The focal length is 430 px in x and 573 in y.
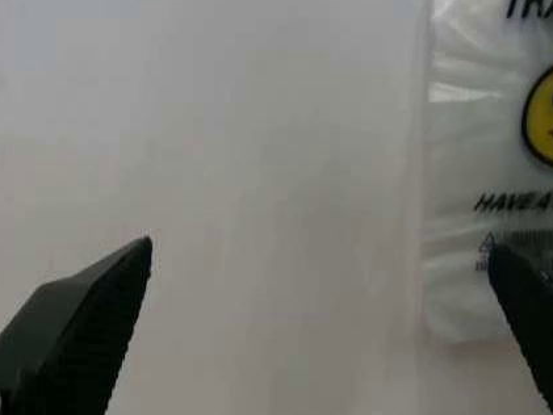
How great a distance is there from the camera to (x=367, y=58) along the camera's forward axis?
1.493ft

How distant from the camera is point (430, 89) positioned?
0.438 metres

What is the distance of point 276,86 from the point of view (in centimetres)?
46.3

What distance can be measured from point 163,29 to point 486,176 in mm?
355

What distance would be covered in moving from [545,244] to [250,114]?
1.119ft

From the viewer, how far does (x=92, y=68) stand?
0.465 metres

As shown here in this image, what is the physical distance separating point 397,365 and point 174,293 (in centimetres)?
28.2

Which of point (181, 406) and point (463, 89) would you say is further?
point (181, 406)

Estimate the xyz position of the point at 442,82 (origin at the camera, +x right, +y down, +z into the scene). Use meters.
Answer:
(0.166, -0.094, 0.432)

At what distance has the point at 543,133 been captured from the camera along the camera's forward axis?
1.425ft

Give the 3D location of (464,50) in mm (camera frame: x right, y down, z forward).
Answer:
(185, -115, 425)

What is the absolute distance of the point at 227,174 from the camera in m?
0.481

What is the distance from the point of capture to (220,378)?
1.742ft

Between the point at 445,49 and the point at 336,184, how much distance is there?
14.9 cm

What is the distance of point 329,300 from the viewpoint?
506 mm

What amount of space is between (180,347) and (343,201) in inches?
9.44

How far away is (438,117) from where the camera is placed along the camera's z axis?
0.438 meters

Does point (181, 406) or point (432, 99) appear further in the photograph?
point (181, 406)

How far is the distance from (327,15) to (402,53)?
83 mm

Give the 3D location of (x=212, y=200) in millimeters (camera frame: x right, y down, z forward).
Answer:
(-72, -5, 488)
